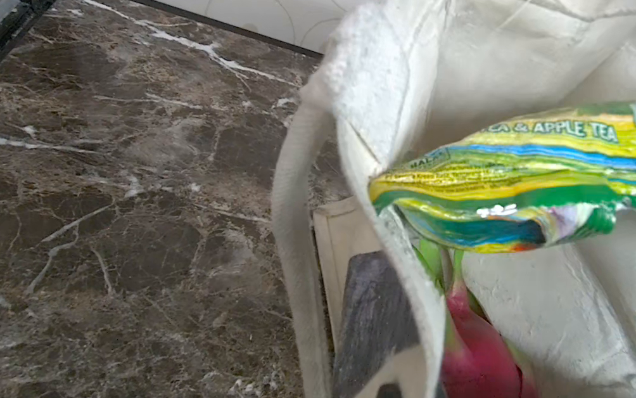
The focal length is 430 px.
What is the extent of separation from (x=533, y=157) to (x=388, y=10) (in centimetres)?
6.2

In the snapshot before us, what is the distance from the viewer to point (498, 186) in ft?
0.387

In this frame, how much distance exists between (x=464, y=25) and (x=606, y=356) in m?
0.232

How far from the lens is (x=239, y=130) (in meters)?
0.423

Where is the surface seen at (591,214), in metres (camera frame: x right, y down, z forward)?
(0.083, 0.005, 0.116)

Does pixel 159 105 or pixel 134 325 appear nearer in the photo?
pixel 134 325

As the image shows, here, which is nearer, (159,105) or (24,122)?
(24,122)

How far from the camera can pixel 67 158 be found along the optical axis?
37.3 centimetres

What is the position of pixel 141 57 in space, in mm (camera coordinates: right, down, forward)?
(-162, -128, 445)

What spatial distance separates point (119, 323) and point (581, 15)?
318mm

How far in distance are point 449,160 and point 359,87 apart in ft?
0.111

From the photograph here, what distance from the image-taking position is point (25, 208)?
0.346 m

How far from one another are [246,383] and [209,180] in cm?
15.7

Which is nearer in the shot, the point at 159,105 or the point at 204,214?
the point at 204,214

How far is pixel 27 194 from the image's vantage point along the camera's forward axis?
1.152 ft

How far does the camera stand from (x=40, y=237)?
0.337m

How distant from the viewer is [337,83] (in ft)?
0.361

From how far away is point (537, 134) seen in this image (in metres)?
0.124

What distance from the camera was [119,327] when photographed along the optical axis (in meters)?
0.315

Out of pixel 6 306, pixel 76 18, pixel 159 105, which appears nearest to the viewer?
pixel 6 306

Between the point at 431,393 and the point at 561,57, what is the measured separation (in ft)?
0.541

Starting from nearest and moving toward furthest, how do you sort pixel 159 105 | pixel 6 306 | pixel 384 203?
pixel 384 203 < pixel 6 306 < pixel 159 105

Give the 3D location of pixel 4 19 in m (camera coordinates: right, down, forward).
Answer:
(-0.308, -0.174, 0.498)
